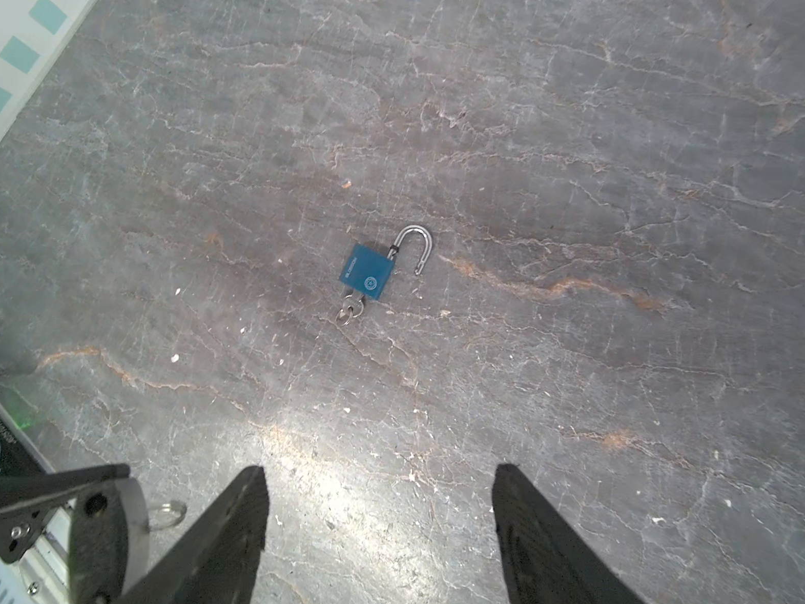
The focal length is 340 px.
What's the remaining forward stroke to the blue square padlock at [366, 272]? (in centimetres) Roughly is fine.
21
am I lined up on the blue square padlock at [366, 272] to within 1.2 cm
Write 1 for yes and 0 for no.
0
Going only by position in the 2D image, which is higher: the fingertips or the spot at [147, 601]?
the fingertips
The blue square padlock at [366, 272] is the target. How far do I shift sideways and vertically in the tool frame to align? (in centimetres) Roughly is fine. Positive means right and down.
-1, 3
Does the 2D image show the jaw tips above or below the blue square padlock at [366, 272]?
below
